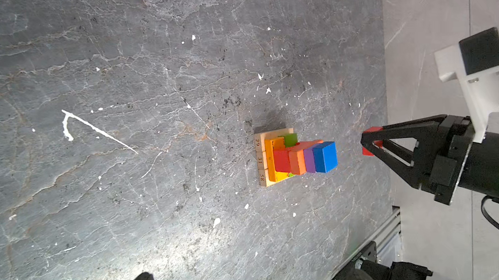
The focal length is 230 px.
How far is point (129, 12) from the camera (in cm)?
23.5
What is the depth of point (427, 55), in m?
0.649
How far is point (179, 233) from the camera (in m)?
0.271
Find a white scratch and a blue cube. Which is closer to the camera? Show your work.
White scratch: at (67, 114), depth ≈ 20.4 cm
Blue cube: at (323, 149), depth ≈ 28.2 cm
Compare the depths: 20.4 < 28.2
Closer to the camera: white scratch
